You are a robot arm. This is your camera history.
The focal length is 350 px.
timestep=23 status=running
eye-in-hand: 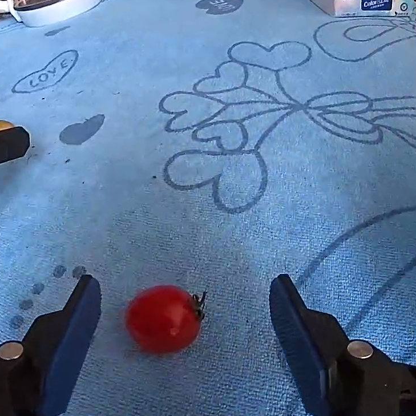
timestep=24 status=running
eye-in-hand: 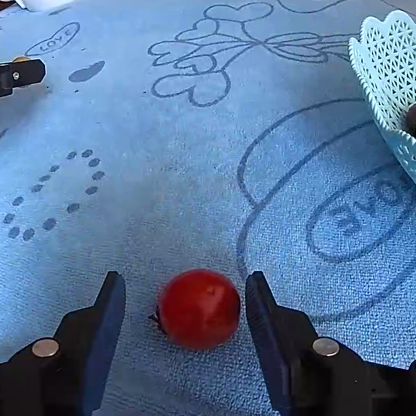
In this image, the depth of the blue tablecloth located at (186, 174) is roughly 19.1 cm.
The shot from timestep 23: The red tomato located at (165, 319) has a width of 3.0 cm.
